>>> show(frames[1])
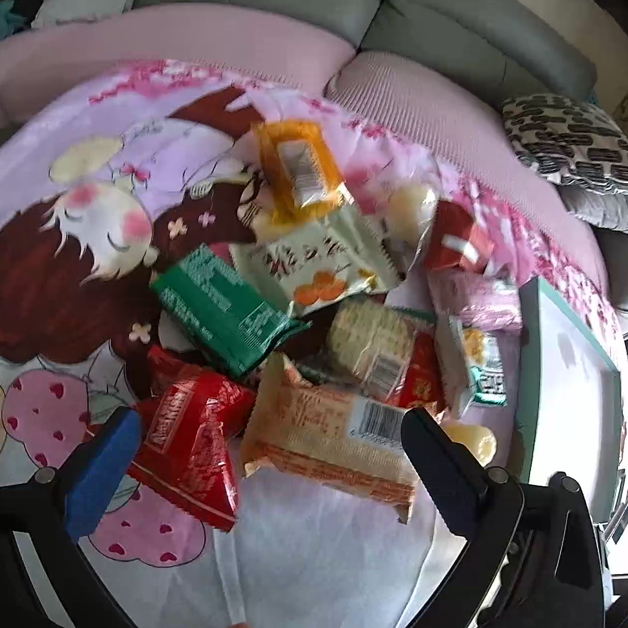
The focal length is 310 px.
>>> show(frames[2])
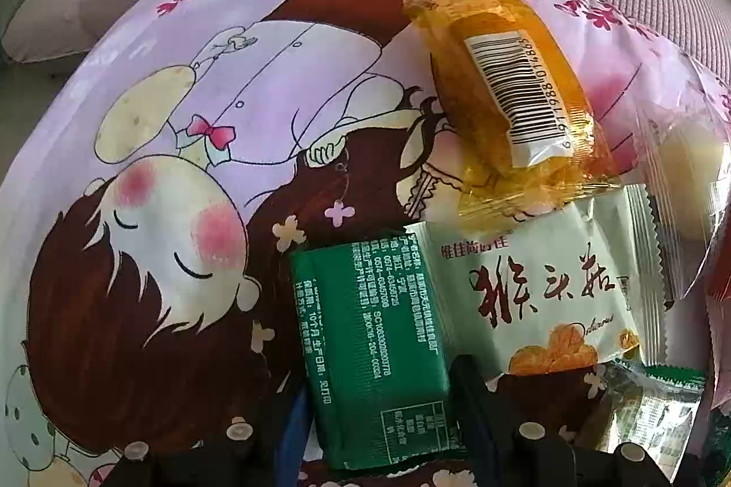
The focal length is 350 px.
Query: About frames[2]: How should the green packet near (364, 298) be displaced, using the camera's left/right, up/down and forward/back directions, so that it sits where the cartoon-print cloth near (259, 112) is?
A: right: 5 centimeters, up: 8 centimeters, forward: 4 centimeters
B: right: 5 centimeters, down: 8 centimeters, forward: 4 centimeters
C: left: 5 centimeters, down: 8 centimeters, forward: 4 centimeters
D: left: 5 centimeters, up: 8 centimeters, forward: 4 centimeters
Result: D
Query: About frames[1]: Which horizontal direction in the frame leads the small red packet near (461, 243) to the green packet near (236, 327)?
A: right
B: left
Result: B
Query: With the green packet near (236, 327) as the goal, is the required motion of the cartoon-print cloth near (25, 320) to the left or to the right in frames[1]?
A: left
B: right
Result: B
